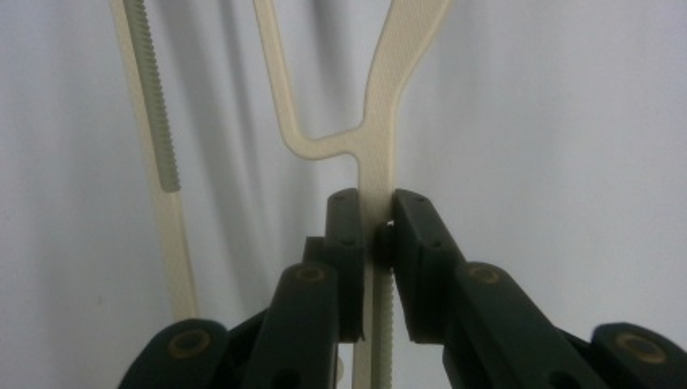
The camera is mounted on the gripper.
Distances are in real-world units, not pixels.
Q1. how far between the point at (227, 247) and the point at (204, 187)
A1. 29 mm

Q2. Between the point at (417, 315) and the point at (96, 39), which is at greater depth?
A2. the point at (96, 39)

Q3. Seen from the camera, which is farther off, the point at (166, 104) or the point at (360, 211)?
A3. the point at (166, 104)

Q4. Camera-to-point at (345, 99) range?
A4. 165 mm

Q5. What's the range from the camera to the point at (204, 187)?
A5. 157 mm

